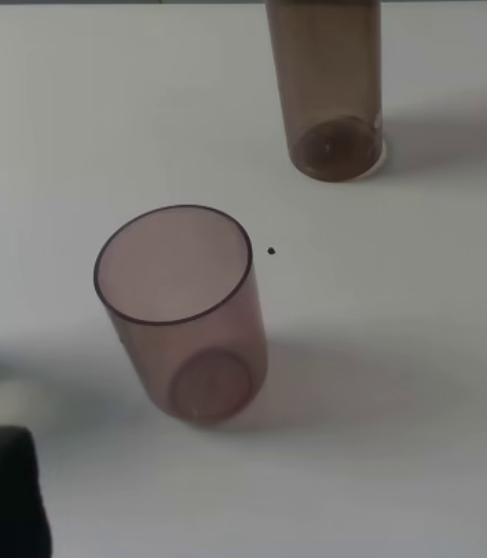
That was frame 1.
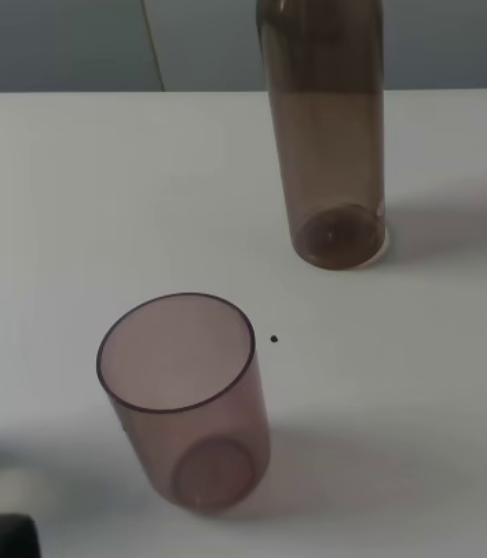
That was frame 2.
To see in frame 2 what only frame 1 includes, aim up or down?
Down.

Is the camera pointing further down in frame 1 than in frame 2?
Yes.

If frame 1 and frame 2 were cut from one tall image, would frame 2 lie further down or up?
Up.

